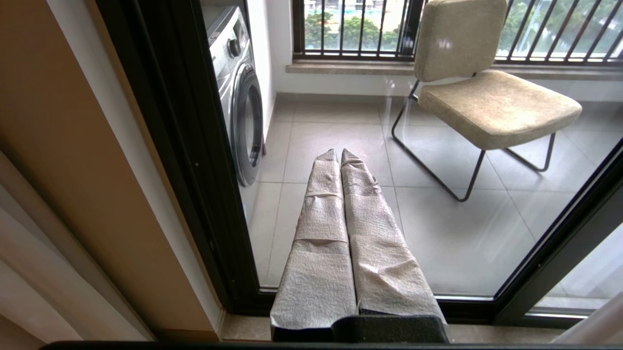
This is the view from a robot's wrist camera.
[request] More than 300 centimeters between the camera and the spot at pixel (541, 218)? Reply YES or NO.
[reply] NO
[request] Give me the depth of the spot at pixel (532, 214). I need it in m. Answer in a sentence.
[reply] The spot at pixel (532, 214) lies at roughly 1.406 meters from the camera.
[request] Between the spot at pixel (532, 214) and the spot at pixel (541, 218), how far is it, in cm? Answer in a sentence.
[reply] A string stretched from the spot at pixel (541, 218) to the spot at pixel (532, 214) would measure 3.6 centimeters.
